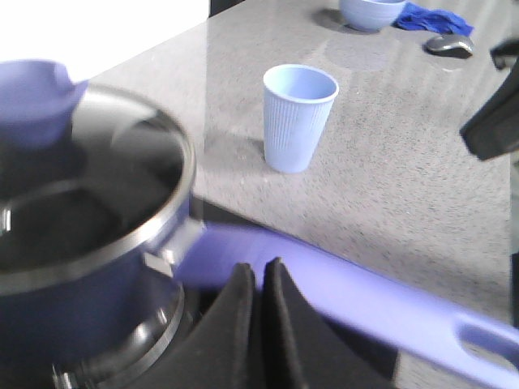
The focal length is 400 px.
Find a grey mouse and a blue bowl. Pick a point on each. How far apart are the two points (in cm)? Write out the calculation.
Grey mouse: at (448, 44), depth: about 81.5 cm
Blue bowl: at (365, 15), depth: about 84.1 cm
Difference across the image: about 17.4 cm
Depth difference = 84.1 - 81.5 = 2.6 cm
Distance = sqrt(difference across the image^2 + depth difference^2) = sqrt(17.4^2 + 2.6^2) = 17.6 cm
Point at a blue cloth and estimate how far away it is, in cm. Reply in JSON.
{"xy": [415, 18], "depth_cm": 93.5}
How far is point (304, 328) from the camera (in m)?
0.079
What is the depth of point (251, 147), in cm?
52.0
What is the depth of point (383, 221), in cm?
44.2
